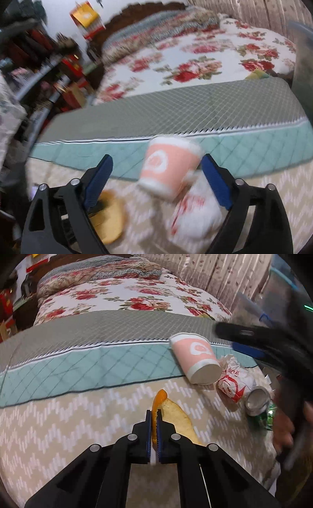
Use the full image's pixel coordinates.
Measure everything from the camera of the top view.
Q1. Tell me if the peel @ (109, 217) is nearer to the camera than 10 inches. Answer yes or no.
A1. Yes.

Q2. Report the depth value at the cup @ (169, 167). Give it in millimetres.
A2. 145 millimetres.

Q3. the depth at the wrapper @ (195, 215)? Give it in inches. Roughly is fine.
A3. 4 inches.

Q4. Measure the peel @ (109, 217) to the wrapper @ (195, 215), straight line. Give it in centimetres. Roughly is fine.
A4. 14 centimetres.

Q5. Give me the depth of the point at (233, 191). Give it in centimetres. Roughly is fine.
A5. 6 centimetres.

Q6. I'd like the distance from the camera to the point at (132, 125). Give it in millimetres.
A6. 289 millimetres.

